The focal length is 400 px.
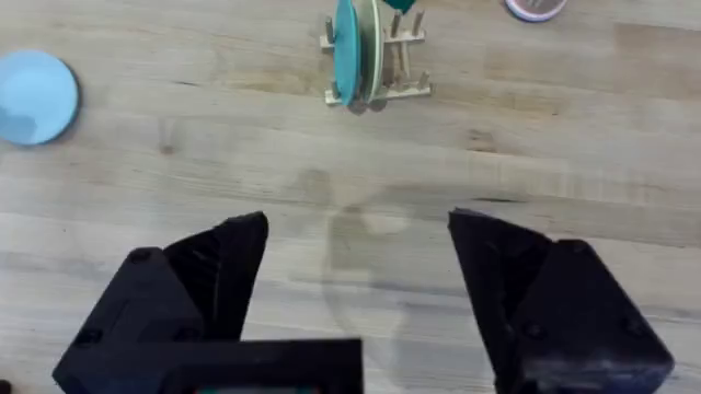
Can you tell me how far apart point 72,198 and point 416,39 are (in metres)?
0.459

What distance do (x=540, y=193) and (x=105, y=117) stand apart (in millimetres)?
539

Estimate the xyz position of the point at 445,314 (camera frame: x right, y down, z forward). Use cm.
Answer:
(10.8, 14.8, 48.1)

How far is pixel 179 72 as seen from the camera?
19.41 inches

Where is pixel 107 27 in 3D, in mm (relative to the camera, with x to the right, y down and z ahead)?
(-306, -203, 495)

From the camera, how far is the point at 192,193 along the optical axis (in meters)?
0.486

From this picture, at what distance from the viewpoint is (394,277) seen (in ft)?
1.583

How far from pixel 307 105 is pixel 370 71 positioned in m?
0.122

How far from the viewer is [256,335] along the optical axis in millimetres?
479

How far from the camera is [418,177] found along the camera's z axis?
1.603 feet

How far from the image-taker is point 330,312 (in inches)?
18.91

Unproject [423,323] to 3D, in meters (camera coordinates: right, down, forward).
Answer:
(0.081, 0.159, 0.480)

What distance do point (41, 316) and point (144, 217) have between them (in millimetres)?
169

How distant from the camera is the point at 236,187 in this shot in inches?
19.16

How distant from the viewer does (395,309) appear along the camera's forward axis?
1.578 ft

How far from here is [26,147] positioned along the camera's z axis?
0.487 meters

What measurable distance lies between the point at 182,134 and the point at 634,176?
55.6cm

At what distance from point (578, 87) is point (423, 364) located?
391 millimetres
